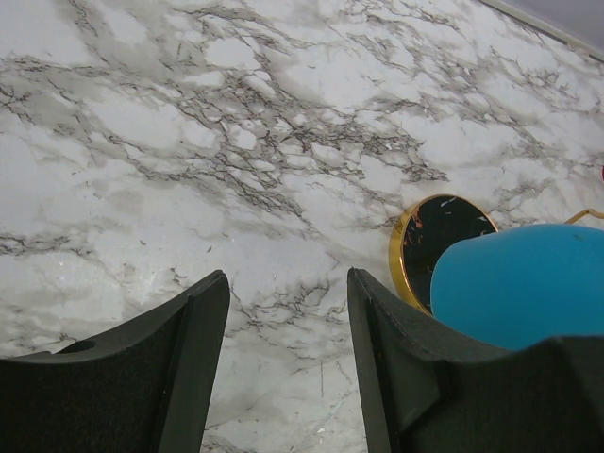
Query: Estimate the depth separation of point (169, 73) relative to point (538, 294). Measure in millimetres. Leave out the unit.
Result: 176
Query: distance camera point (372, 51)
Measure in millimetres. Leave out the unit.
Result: 462
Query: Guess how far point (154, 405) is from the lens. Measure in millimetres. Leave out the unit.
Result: 74
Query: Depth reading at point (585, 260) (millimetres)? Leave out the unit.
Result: 172
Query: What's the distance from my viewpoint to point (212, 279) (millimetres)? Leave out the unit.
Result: 132
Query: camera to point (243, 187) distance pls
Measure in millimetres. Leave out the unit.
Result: 355
